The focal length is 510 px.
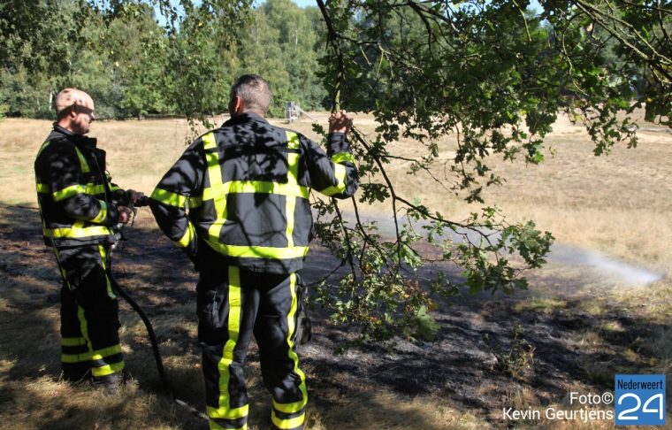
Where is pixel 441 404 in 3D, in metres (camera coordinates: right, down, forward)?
(0.85, 1.52, 4.09)

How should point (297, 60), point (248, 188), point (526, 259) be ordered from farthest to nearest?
point (297, 60) > point (526, 259) > point (248, 188)

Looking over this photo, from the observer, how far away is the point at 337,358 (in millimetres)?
5117

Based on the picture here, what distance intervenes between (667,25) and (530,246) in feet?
10.6

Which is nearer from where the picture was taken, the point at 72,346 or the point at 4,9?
the point at 72,346

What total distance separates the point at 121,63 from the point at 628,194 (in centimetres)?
1563

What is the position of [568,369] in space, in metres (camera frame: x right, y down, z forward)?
(2.53, 1.68, 5.55)

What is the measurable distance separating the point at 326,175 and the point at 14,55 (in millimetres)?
7771

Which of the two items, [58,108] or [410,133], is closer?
[58,108]

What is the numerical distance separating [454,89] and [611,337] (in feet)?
15.0

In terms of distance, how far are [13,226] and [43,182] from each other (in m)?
10.1

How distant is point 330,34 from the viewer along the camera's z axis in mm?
4246

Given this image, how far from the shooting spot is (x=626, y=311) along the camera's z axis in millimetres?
7355

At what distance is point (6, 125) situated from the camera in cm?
3503

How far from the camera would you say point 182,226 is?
104 inches

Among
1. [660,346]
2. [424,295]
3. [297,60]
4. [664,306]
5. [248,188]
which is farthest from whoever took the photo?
[297,60]

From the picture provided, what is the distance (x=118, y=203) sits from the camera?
3.68 meters

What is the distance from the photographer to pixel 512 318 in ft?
24.0

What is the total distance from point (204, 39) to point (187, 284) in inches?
143

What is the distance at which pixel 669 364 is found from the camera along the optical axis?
5348 mm

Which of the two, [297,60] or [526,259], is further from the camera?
[297,60]

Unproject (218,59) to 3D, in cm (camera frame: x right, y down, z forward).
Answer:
(-181, -240, 789)

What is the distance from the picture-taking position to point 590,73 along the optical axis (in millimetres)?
3283
